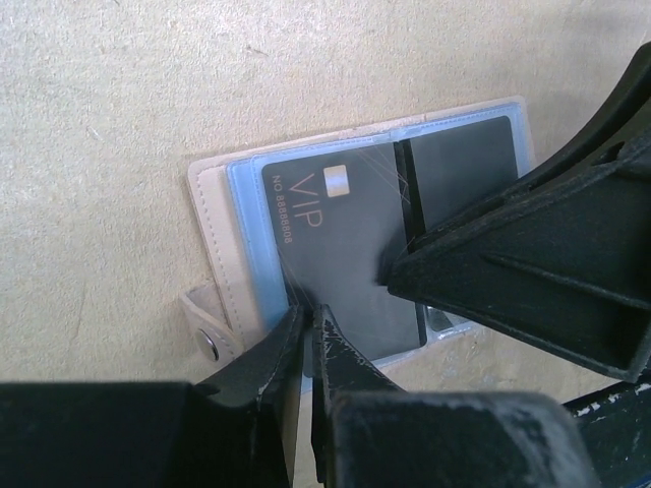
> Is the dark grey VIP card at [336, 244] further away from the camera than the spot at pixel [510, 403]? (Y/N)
Y
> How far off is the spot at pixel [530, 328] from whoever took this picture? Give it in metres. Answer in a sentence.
From the viewpoint of this photo, the spot at pixel [530, 328] is 0.13 m away.
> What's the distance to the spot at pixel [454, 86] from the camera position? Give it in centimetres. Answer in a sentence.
Relative to the camera, the spot at pixel [454, 86] sits at a depth of 18 cm.
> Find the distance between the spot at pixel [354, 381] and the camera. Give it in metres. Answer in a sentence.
The z-distance from the camera to the spot at pixel [354, 381] is 0.08 m.
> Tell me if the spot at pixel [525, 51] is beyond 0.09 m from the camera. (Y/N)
Y
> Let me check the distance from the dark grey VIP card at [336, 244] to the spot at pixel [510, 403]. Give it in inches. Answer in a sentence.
The spot at pixel [510, 403] lies at a distance from the dark grey VIP card at [336, 244] of about 5 in.
